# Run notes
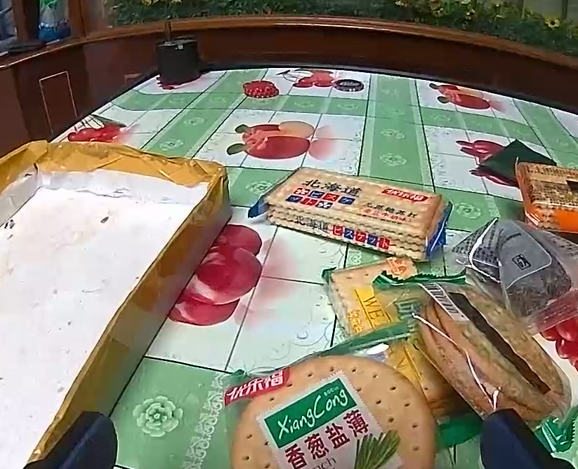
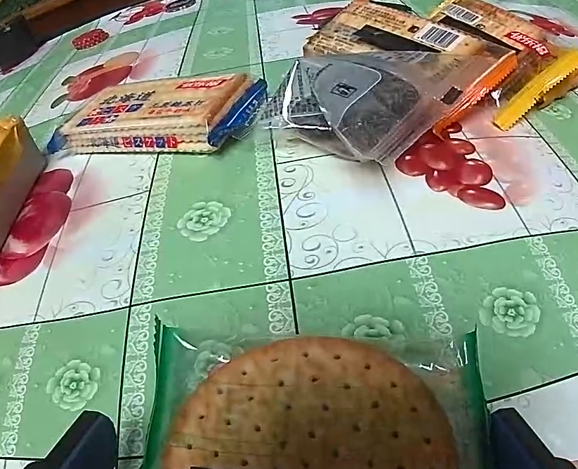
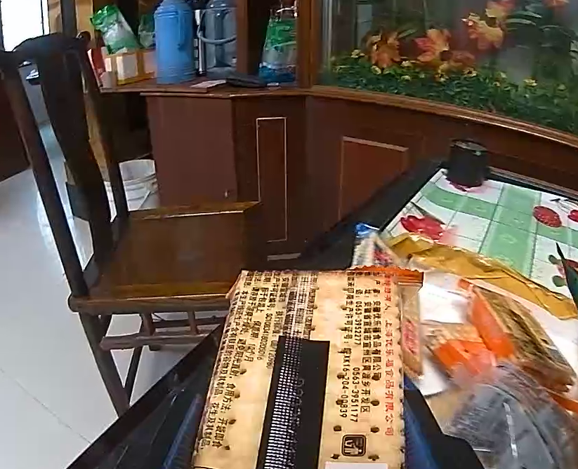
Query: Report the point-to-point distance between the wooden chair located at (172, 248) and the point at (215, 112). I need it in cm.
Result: 64.0
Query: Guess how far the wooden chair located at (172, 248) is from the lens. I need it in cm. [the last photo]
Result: 97.9
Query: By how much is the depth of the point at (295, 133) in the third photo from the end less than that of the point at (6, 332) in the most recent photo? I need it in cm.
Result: 100.7
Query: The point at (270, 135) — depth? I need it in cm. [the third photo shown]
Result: 147.2
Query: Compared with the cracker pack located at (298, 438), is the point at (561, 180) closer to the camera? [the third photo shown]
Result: no
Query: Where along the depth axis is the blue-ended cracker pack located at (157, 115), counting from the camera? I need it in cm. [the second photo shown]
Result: 21.0
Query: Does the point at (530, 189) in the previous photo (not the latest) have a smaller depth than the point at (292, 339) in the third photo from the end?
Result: yes
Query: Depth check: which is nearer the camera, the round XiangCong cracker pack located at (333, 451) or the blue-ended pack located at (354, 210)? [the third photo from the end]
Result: round XiangCong cracker pack
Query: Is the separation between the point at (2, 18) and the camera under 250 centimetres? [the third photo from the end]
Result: yes
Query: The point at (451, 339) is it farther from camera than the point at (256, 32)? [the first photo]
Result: no
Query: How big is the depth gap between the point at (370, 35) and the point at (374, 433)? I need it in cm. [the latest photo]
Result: 121.9
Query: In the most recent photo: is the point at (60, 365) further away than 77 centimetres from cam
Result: yes
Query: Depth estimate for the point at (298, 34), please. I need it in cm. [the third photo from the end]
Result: 115.7
